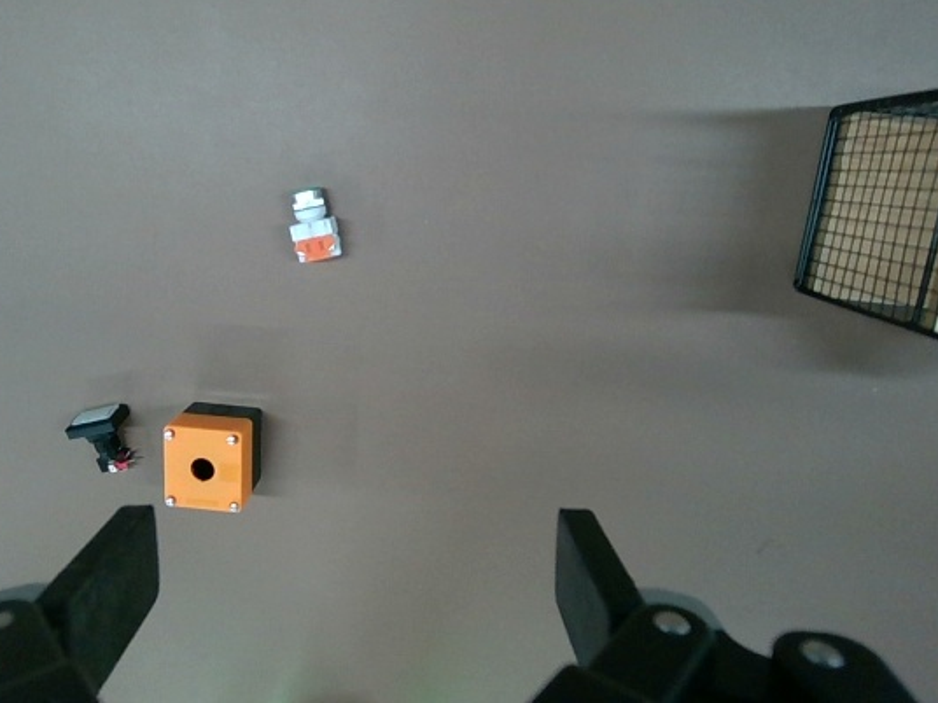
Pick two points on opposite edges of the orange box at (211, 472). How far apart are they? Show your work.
True span ≈ 8.7 cm
Opposite edges: (211, 413), (211, 511)
Span in pixels = 511 − 413 = 98 px
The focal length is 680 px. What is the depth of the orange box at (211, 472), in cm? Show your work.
Depth = focal length × true span / span in pixels = 680 × 8.7 / 98 = 60.4 cm
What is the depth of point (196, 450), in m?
0.597
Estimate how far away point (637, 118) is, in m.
0.573
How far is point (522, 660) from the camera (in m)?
0.678
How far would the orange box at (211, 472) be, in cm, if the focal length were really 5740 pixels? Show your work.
Depth = focal length × true span / span in pixels = 5740 × 8.7 / 98 = 509.6 cm
